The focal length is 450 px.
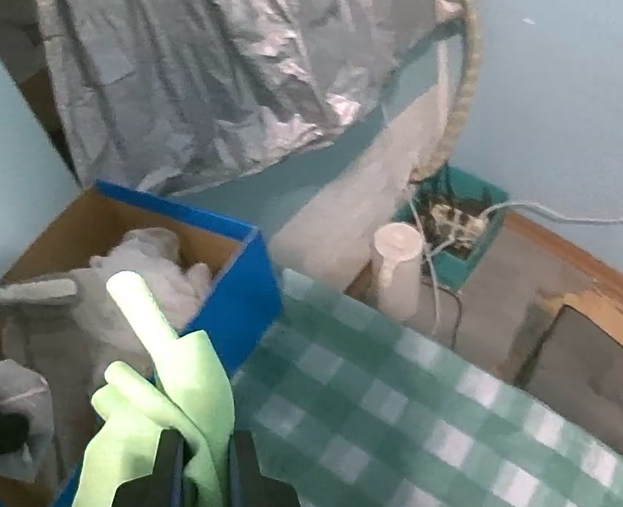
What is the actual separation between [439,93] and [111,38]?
3.407 feet

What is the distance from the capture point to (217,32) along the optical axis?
514 millimetres

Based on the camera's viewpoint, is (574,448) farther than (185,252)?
No

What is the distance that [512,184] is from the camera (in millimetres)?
1278

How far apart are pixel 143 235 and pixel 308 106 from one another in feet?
1.063

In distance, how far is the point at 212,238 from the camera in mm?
398

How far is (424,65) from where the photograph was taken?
1.117m

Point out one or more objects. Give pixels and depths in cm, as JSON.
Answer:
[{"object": "green cloth", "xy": [165, 407], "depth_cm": 10.8}, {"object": "blue-edged box", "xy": [237, 291], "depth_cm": 35.1}]

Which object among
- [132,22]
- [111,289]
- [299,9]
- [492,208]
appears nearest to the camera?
[111,289]

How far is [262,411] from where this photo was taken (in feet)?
1.206

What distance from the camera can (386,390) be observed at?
0.369 m

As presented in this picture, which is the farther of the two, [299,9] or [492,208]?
[492,208]

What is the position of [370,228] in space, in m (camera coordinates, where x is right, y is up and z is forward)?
(0.163, 0.070, 1.227)

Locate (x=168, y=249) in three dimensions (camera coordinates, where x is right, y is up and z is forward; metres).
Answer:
(-0.126, 0.005, 0.383)

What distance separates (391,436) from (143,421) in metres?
0.281

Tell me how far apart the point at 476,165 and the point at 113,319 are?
1267 mm

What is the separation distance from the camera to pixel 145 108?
1.634 feet

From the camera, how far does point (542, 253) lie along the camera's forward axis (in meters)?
1.310
